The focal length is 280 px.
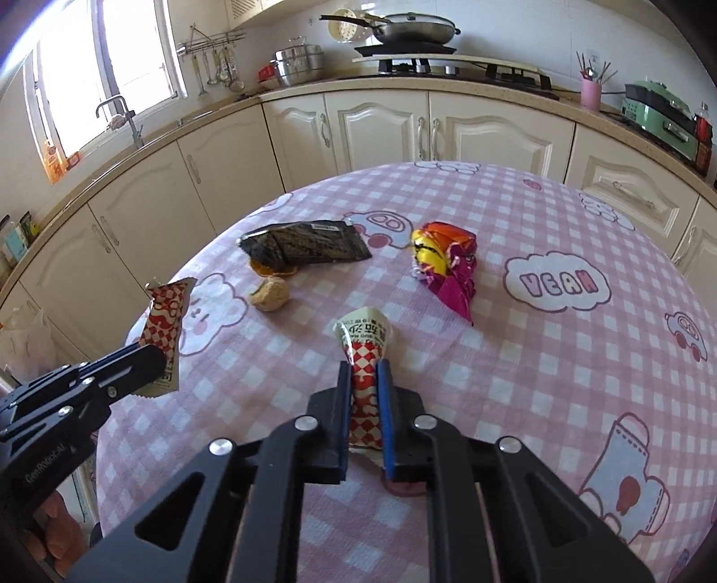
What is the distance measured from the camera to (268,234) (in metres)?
0.180

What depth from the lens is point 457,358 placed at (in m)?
0.135

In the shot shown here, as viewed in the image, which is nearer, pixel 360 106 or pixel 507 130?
pixel 507 130

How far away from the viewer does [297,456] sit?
0.066 meters

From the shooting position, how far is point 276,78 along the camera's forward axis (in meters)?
1.141

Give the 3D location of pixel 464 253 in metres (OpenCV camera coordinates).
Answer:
(0.059, -0.027, 0.148)

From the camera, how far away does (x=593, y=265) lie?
0.164 metres

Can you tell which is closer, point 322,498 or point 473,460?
point 473,460

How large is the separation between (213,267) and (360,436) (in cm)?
18.5

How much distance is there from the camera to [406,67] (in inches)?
29.45

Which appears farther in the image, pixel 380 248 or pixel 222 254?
pixel 222 254

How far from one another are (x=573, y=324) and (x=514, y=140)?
0.646 meters

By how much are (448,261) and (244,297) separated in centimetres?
13.7

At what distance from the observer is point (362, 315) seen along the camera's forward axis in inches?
5.60

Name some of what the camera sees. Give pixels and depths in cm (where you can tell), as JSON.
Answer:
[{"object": "magenta-and-yellow foil wrapper", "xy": [443, 264], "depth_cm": 14.3}, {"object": "orange peel", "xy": [269, 270], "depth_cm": 18.8}, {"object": "white bag", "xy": [27, 341]}, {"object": "crumpled tan wad", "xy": [270, 293], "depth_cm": 16.3}, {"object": "black snack bag", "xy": [305, 246], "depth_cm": 18.4}, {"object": "pink checked tablecloth", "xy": [516, 359], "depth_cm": 12.9}]

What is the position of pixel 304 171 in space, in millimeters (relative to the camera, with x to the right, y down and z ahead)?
(-259, -588, 1151)

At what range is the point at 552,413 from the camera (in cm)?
10.5

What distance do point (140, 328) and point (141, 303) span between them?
1.090 m
